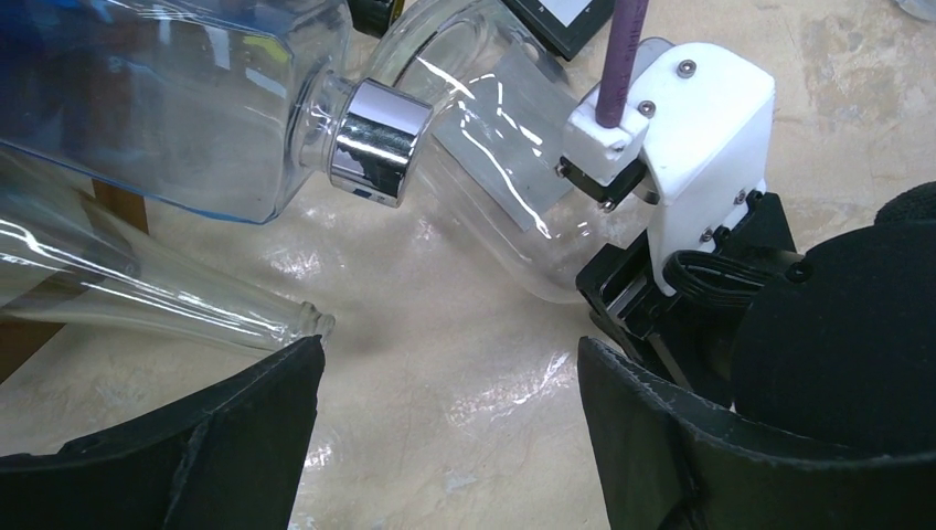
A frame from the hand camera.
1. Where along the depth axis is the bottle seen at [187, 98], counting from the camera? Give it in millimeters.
About 121 millimeters from the camera.
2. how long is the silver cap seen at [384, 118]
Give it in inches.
I'd say 1.2 inches.
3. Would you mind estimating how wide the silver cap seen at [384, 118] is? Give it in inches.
The silver cap seen at [384, 118]: about 0.8 inches.
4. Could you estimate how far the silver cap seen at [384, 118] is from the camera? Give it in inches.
5.1 inches from the camera.
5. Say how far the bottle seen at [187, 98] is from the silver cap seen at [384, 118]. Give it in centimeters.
approx 5.0 centimeters
